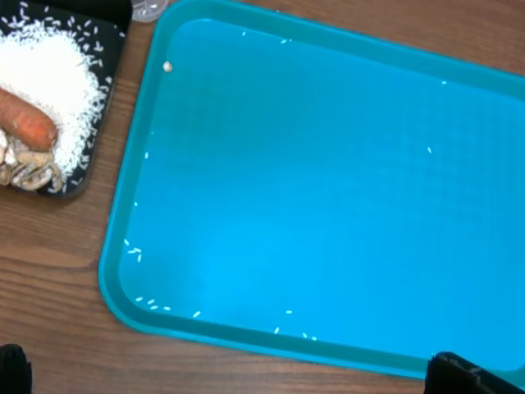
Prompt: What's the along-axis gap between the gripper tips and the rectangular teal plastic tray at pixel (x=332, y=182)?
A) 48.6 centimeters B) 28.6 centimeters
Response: B) 28.6 centimeters

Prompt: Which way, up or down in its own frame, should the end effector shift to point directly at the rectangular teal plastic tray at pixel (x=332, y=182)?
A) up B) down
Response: B) down

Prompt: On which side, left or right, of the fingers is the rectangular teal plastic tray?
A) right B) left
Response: A) right

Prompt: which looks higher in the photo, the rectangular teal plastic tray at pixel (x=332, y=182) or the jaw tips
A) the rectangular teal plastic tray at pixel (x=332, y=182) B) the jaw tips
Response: A) the rectangular teal plastic tray at pixel (x=332, y=182)

